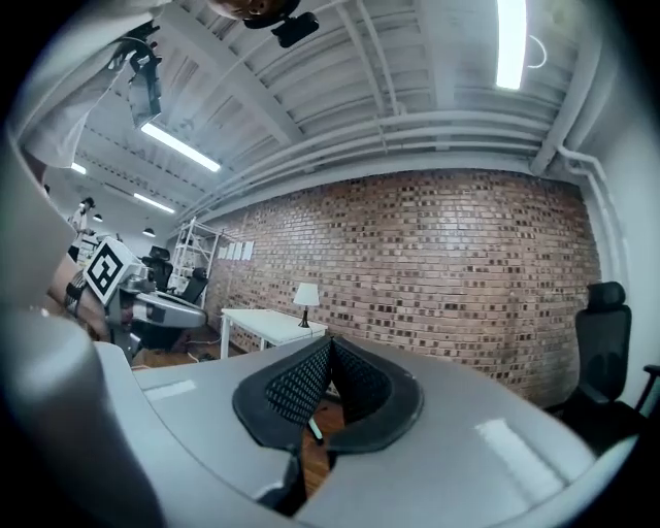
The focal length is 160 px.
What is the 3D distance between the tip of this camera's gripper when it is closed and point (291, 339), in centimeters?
98.4

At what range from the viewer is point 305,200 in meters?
1.91

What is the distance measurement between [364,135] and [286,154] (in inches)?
37.27

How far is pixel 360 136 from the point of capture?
1540 millimetres

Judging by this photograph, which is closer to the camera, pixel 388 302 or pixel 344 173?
pixel 388 302

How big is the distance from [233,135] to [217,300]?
8.711ft

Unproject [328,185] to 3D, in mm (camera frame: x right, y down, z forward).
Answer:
(-70, -945, 1820)

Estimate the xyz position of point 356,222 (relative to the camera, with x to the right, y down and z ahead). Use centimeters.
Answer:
(22.5, -39.0, 153.1)

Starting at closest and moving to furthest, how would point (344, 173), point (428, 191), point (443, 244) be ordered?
point (443, 244) → point (428, 191) → point (344, 173)

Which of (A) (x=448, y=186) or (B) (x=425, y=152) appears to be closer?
(A) (x=448, y=186)

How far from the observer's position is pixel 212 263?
2.66 metres

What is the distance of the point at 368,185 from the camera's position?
5.182 ft

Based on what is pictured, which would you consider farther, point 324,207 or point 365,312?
point 324,207

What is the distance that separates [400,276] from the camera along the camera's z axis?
1235mm

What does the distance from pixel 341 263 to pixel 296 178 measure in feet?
4.95

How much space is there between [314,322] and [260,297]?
2.799 feet

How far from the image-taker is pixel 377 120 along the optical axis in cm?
107.3

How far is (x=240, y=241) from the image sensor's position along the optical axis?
2341 mm

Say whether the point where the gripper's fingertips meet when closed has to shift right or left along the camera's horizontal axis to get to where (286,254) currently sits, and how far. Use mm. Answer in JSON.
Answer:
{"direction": "left", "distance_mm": 572}

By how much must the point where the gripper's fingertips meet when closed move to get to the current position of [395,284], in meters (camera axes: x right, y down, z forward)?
(0.520, 0.142, 1.130)

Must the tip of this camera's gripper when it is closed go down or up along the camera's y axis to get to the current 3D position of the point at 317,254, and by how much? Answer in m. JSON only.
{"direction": "up", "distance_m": 0.123}

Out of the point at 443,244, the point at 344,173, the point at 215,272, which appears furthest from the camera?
the point at 215,272

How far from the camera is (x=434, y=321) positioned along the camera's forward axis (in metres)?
1.04

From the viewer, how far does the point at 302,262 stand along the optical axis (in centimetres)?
169.3

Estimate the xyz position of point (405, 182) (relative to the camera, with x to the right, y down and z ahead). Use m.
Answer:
(0.733, -0.806, 1.405)

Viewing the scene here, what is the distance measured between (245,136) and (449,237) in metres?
2.78

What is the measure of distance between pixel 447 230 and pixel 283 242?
5.825ft
